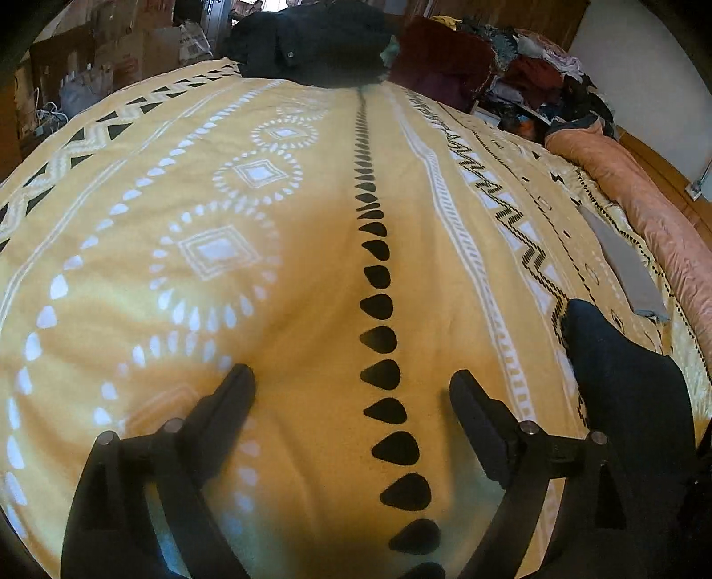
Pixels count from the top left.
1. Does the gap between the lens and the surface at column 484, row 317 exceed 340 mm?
no
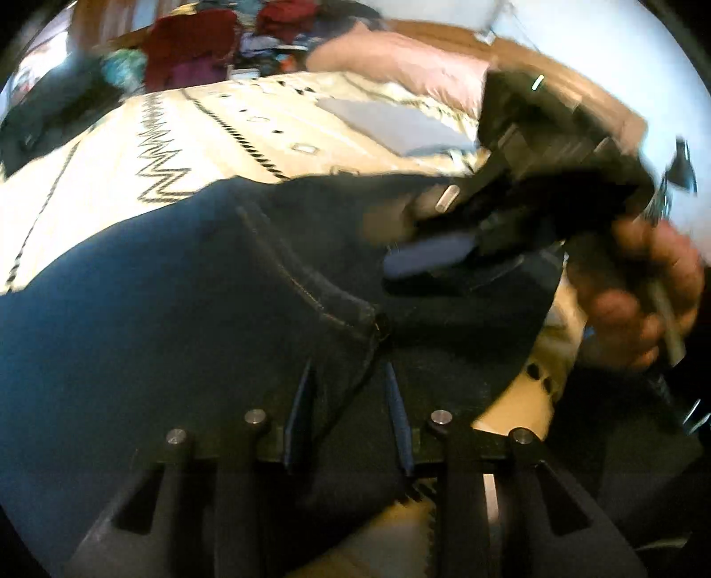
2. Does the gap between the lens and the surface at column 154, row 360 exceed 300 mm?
no
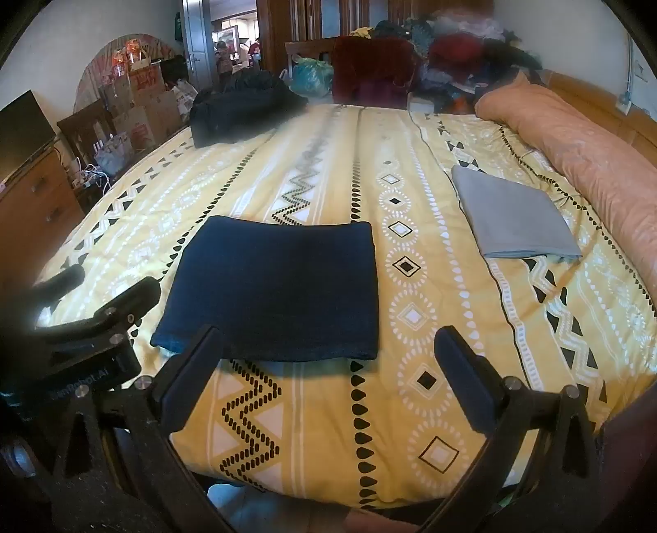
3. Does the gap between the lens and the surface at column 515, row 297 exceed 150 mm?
yes
